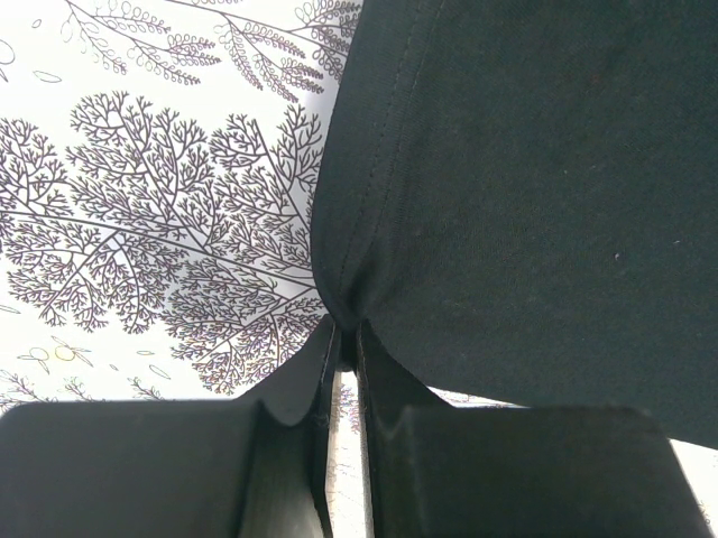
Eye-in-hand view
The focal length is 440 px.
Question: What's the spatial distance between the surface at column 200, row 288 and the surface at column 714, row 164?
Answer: Around 16.1 centimeters, point to point.

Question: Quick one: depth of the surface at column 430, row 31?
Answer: It's 10.9 centimeters away.

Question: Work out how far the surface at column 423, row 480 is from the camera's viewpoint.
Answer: Estimated at 3.7 centimeters.

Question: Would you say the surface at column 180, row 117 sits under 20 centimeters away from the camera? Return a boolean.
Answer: True

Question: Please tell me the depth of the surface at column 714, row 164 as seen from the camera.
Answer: The camera is 12.8 centimeters from the surface at column 714, row 164.

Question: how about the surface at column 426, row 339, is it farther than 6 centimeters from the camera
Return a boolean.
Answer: True

